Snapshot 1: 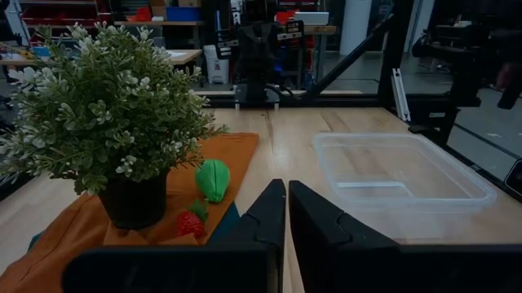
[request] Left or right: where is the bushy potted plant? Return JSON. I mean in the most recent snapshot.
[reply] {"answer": "left"}
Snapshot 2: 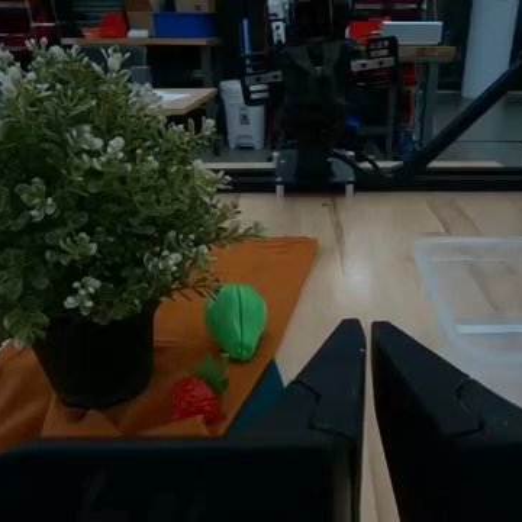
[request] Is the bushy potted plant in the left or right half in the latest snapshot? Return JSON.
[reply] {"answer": "left"}
